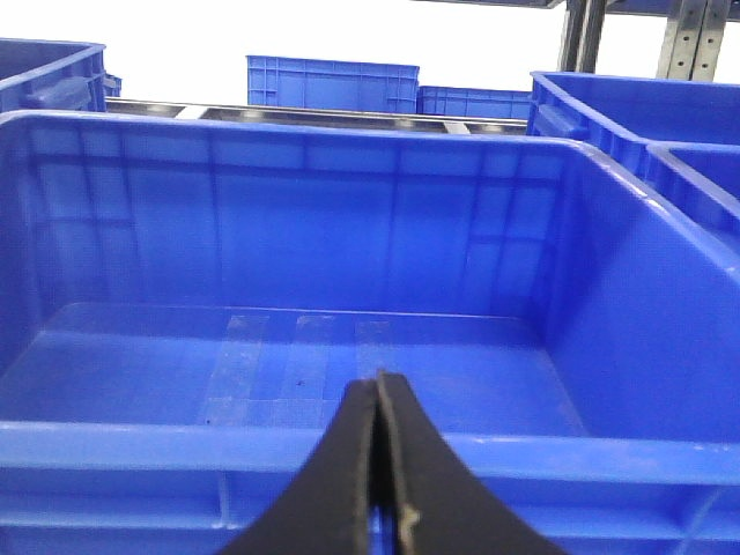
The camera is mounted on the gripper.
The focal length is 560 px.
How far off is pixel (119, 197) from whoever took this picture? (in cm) Roughly 42.2 centimetres.
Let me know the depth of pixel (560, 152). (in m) Roughly 0.415 metres.
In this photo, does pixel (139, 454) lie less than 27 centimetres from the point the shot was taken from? Yes.
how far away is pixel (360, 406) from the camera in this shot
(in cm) Roughly 9.9 centimetres.
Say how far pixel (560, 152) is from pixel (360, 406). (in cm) Roughly 36.2 centimetres.
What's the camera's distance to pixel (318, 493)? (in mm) Roughly 75 millimetres.
